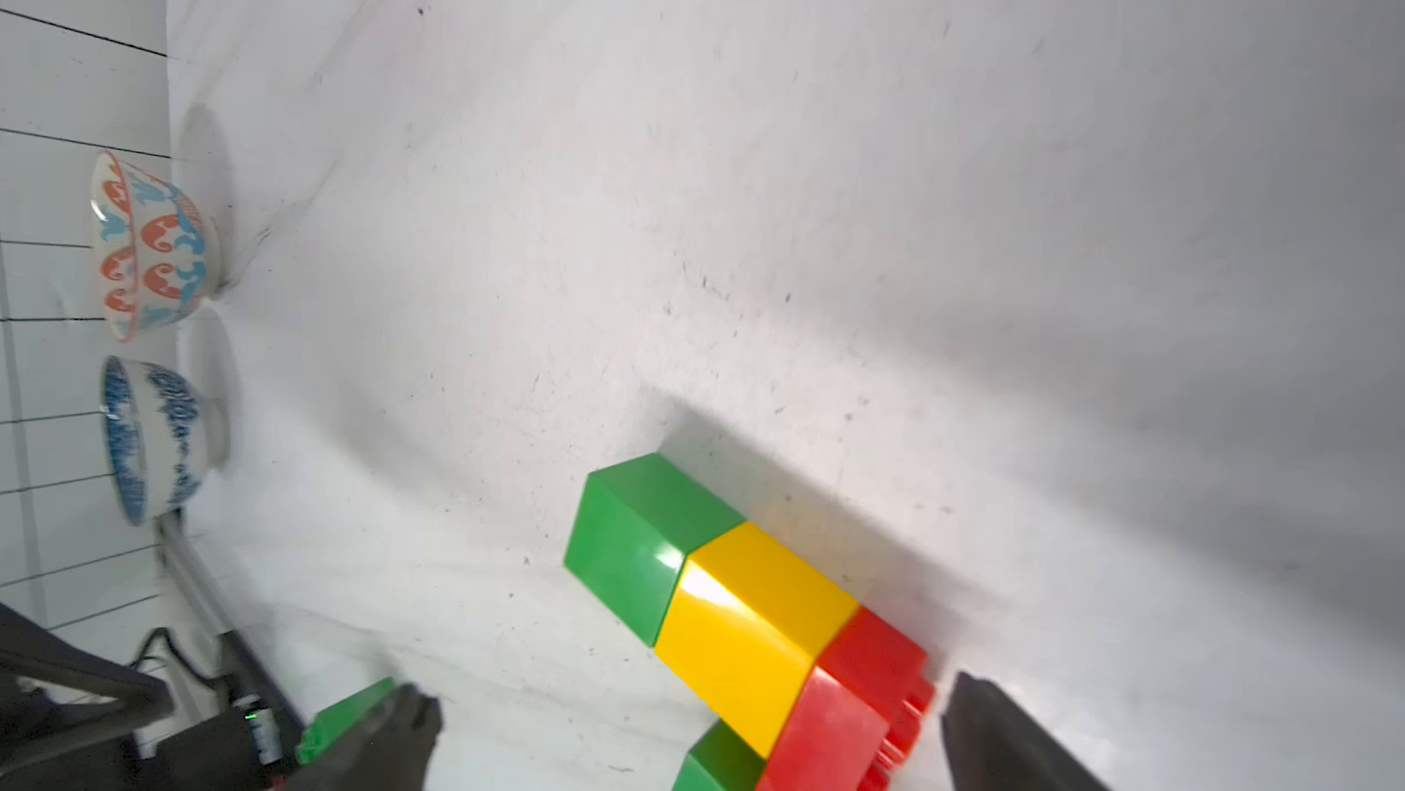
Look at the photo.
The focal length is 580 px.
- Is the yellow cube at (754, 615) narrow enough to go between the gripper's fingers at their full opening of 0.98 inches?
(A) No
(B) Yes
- (A)
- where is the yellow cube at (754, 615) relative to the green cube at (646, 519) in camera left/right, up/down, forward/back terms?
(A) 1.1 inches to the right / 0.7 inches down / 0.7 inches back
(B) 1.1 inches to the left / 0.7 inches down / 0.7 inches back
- (A)
